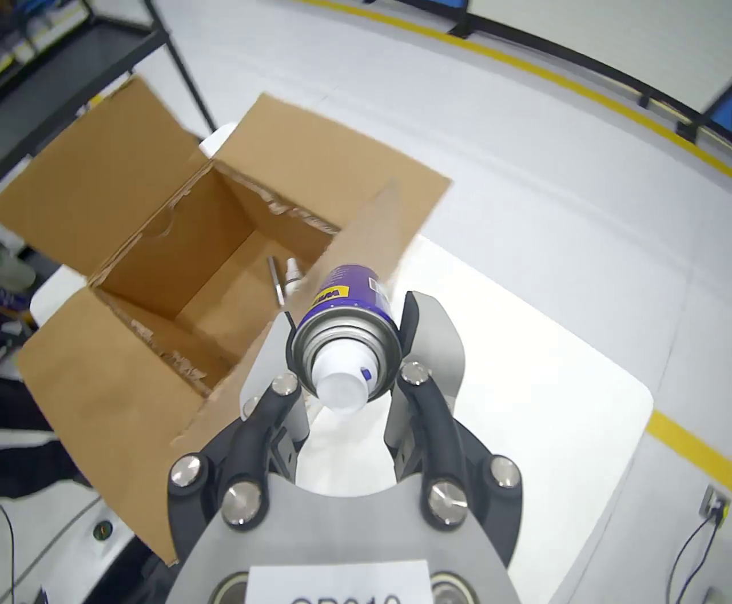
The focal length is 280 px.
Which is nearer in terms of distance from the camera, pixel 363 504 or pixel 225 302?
pixel 363 504

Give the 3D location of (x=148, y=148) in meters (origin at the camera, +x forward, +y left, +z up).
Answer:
(0.316, 0.250, 0.189)

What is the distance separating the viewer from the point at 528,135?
139.3 centimetres

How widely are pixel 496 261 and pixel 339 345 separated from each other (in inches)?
49.29

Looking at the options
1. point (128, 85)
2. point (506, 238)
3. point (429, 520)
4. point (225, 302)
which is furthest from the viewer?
point (506, 238)

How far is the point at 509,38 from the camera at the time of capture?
153.4 cm

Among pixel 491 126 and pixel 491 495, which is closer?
pixel 491 495

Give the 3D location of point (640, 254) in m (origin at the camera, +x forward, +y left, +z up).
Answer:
(1.164, -1.313, 0.237)

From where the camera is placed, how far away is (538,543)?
0.348 m

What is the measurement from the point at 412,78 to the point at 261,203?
1755 millimetres

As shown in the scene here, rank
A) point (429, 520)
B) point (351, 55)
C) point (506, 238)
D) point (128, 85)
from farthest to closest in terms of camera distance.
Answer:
point (351, 55) → point (506, 238) → point (128, 85) → point (429, 520)

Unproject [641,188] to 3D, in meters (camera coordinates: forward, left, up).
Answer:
(1.274, -1.472, 0.605)

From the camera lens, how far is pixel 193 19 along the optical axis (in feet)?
6.269

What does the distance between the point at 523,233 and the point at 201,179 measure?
51.00 inches

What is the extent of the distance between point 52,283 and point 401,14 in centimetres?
259.6

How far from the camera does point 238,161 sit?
0.371 m

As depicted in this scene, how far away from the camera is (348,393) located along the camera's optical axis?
0.324 ft

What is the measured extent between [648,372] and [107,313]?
1634 millimetres

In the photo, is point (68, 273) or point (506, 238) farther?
point (506, 238)

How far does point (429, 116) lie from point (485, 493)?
180.5 cm

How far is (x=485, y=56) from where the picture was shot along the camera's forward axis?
5.315 ft

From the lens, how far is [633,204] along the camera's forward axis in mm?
1245

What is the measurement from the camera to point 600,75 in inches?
56.49
